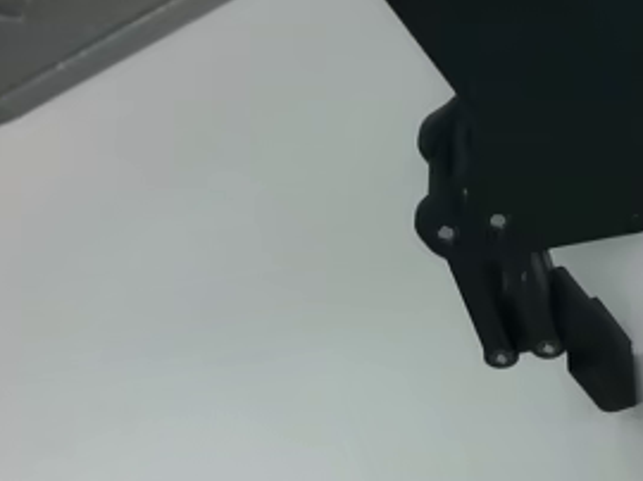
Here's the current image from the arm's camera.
Operator: Camera distance of the surface at [601, 286]?
a. 13.0 inches
b. 6.3 inches
c. 3.1 inches
d. 1.5 inches
Robot: a
Operator: Please determine how far apart the surface at [346, 27] and the surface at [410, 320] are.
a. 4.2 inches
b. 2.8 inches
Robot: a
Operator: Taking depth into account, what's the distance between the surface at [601, 286] and the surface at [410, 75]?
a. 17.5 inches
b. 8.2 inches
c. 3.8 inches
d. 1.8 inches
Robot: c
Operator: Tell me how far into the scene the surface at [639, 375] sits, measured from the camera.
a. 51.1 inches
b. 12.3 inches
c. 25.0 inches
Robot: b
Operator: Estimate how far from the lens the surface at [410, 320] is.
a. 19.5 inches
b. 27.3 inches
c. 9.9 inches
d. 13.9 inches
Robot: d
Operator: Work out how far the surface at [639, 375] is from the surface at [144, 467].
a. 2.7 inches
b. 5.3 inches
c. 10.6 inches
Robot: b
